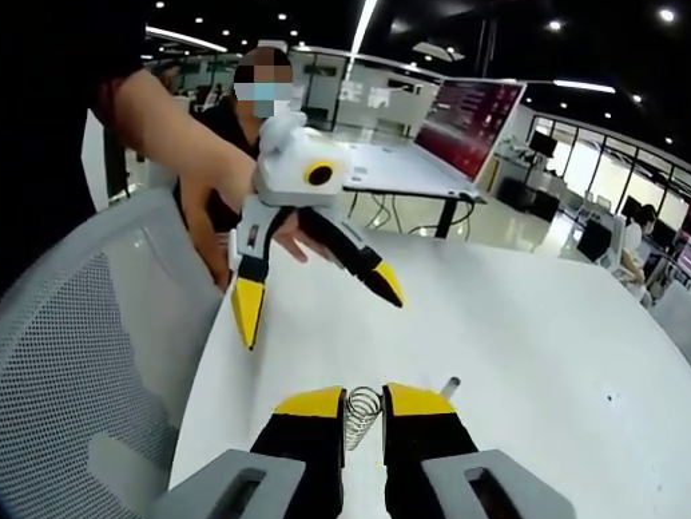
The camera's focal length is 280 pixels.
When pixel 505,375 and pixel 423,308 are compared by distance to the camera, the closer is pixel 505,375.
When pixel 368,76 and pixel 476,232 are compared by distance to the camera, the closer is pixel 476,232.
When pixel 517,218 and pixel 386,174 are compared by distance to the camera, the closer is pixel 386,174.
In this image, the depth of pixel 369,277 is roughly 276 mm.
